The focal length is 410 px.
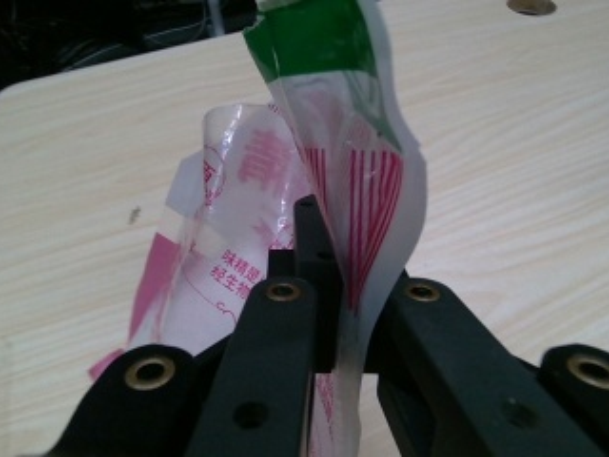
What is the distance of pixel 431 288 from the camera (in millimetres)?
78

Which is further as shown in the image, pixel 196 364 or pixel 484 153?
pixel 484 153

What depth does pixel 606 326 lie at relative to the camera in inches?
8.66

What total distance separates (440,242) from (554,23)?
1.044ft

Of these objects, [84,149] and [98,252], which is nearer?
[98,252]

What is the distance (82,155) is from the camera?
32.3 cm

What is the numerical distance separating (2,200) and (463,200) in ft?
1.072

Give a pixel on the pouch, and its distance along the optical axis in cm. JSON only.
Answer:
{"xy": [345, 179], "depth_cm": 7.9}

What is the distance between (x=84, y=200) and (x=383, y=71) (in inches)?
10.92

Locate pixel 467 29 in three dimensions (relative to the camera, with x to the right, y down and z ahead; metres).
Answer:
(0.165, -0.202, 0.419)

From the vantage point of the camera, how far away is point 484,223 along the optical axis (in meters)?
0.266

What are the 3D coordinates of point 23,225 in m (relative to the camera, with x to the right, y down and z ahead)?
(-0.193, -0.002, 0.281)

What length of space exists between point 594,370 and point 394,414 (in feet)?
0.106

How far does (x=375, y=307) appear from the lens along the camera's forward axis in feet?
0.257

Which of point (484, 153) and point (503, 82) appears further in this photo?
point (503, 82)

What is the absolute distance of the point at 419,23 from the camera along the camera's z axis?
430mm

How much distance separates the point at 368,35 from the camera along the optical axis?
0.075m

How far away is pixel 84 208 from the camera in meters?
0.288
